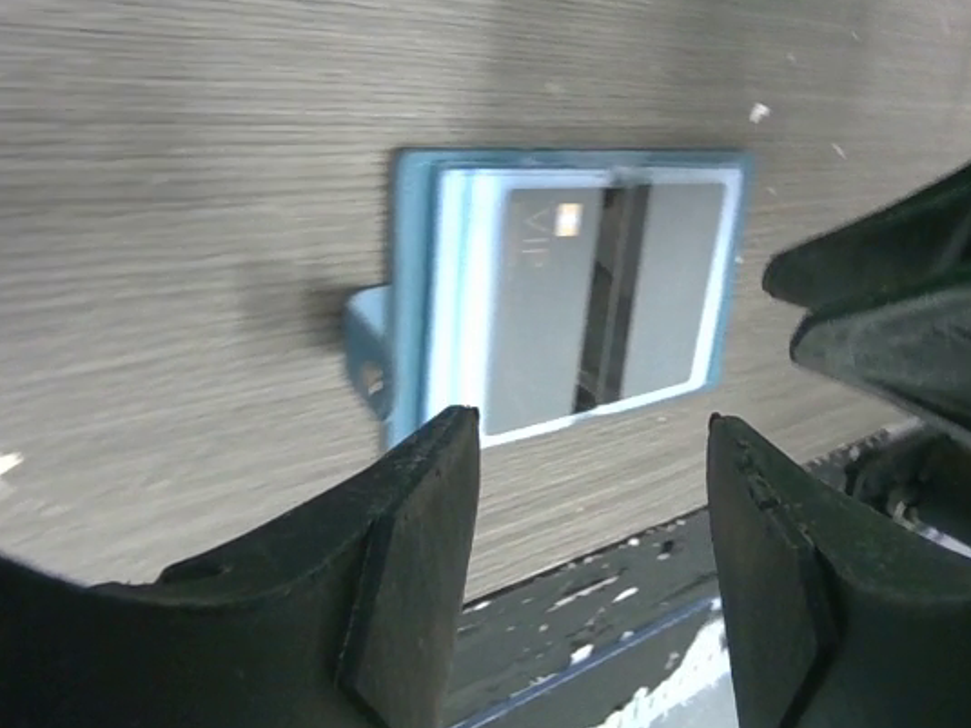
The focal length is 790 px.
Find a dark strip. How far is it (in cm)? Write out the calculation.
Location: (617, 302)
Opposite edges: (596, 407), (628, 184)
Size in the image = sqrt((628 - 596)^2 + (407 - 184)^2) = 225 px
Real size: about 8.5 cm
Distance from the camera = focal length * real size / size in the image = 790 * 8.5 / 225 = 29.8 cm
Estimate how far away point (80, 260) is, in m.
0.18
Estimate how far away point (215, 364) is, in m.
0.21
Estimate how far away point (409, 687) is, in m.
0.10
